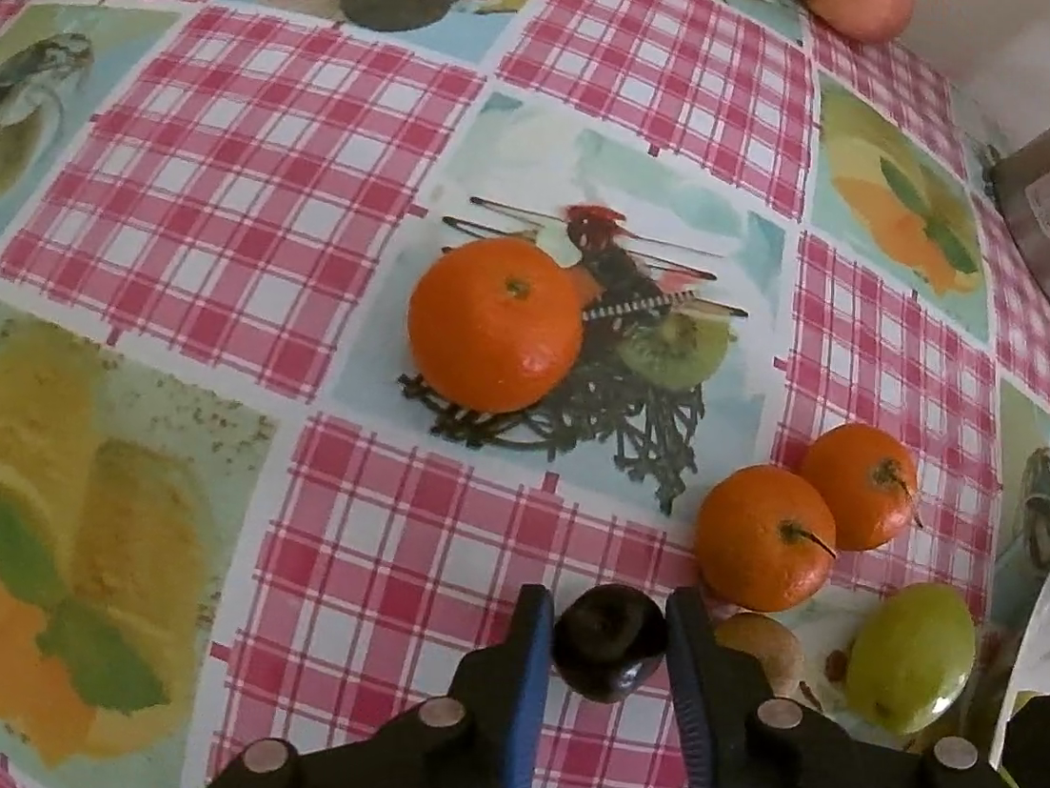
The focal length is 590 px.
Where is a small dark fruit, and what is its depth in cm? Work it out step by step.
Position in the image: (611, 650)
Edge pixels: (566, 684), (651, 599)
Span in the image = √((651 - 566)² + (684 - 599)²) = 120 px
True span ≈ 2.6 cm
Distance = focal length · true span / span in the image = 590 · 2.6 / 120 = 12.8 cm
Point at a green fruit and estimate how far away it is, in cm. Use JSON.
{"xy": [910, 659], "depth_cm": 13.7}
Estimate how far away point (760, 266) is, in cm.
18.7
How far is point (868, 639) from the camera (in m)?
0.150
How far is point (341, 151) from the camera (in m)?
0.143
